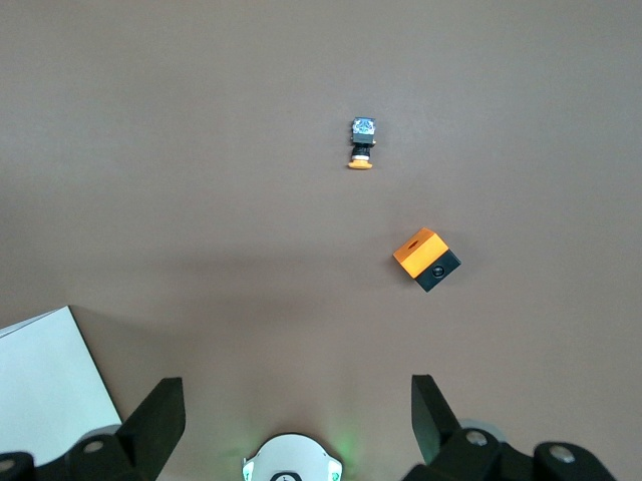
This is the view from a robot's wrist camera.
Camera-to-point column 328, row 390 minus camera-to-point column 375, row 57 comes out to 10.1cm.
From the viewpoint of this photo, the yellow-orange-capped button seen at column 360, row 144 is 62.2cm away.
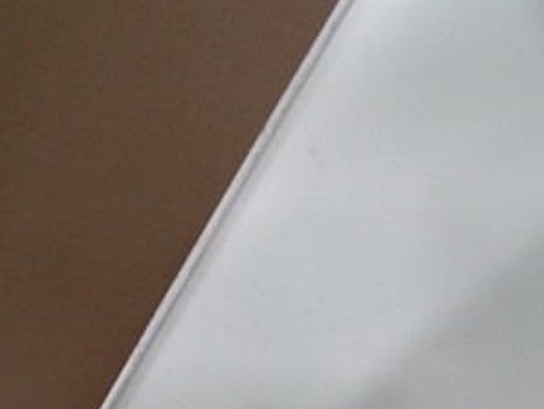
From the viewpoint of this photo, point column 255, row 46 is 29.8cm away.
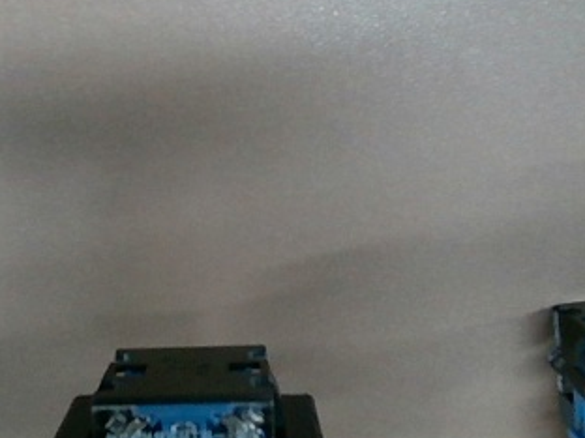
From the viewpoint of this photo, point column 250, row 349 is 16.1cm away.
